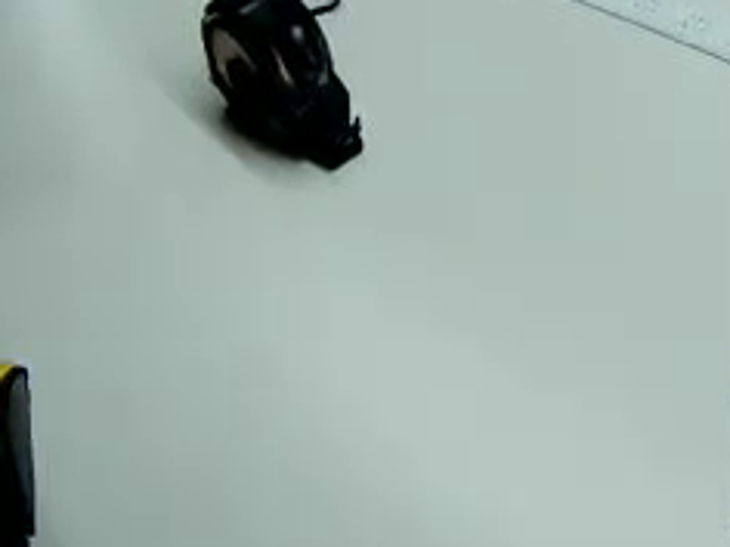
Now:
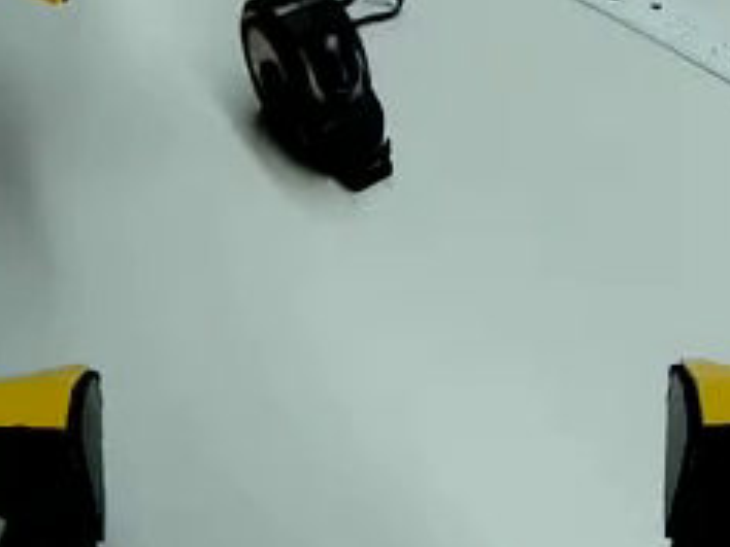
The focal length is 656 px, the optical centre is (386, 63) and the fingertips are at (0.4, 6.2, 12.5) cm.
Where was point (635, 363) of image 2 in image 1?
[611, 318]
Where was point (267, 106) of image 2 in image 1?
[233, 101]
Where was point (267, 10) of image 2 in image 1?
[230, 11]
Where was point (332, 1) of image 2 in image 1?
out of view
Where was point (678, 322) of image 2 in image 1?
[644, 273]
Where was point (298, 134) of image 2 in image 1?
[270, 123]
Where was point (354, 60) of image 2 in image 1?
[318, 47]
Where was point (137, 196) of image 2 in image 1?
[120, 200]
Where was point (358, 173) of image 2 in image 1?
[331, 153]
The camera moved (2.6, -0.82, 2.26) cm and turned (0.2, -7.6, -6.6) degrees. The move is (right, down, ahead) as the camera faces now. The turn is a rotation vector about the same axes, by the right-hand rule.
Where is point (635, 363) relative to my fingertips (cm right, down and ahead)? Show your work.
Same point in image 1: (611, 318)
Lens distortion: too large to triangulate
Depth ≈ 23.3 cm
Right of the camera ≈ 10.1 cm
Down from the camera ≈ 12.2 cm
Offset = (right, down, depth) - fingertips = (10.1, 12.2, 23.3) - (0.4, 6.2, 12.5) = (9.7, 6.0, 10.8) cm
If I closed now, would that point be between the fingertips? no
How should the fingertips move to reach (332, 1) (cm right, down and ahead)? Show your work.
Same point in image 1: out of view, so can't triangulate
Depth ≈ 33.4 cm
Right of the camera = (x - centre x) × depth / focal length = (332 - 386) × 33.4 / 656 = -2.7 cm
Down from the camera = (y - centre y) × depth / focal length = (1 - 63) × 33.4 / 656 = -3.2 cm
Offset = (right, down, depth) - fingertips = (-2.7, -3.2, 33.4) - (0.4, 6.2, 12.5) = (-3.1, -9.4, 20.9) cm
If I closed now, would that point be between the fingertips? no
